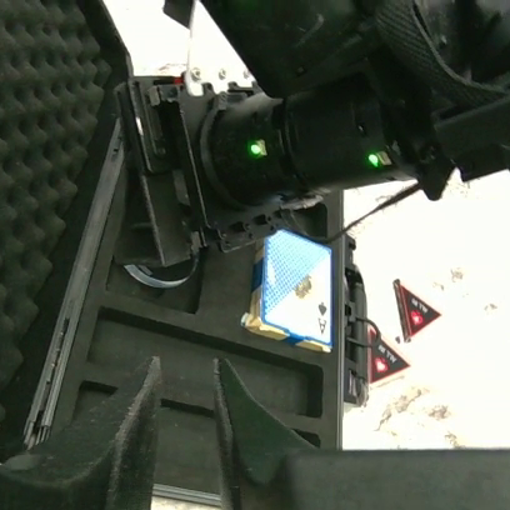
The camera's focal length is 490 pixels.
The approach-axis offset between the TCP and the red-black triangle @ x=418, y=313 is 0.238 metres.
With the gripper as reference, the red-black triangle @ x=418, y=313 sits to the right.
